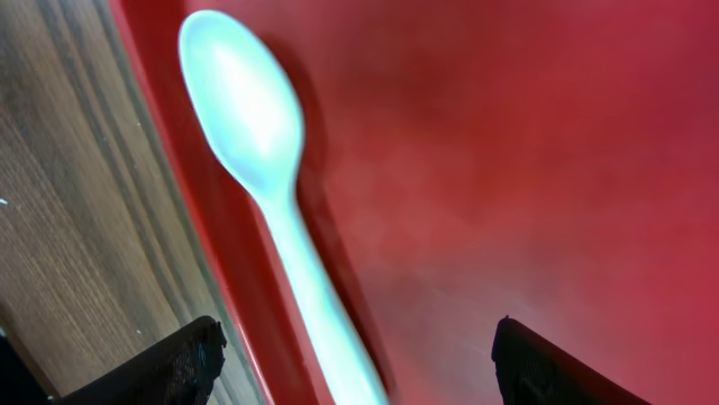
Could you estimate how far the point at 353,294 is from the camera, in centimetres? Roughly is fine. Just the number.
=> 14
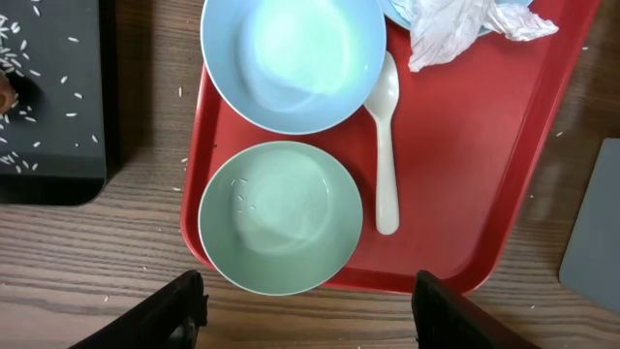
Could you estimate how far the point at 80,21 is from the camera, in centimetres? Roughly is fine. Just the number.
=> 22
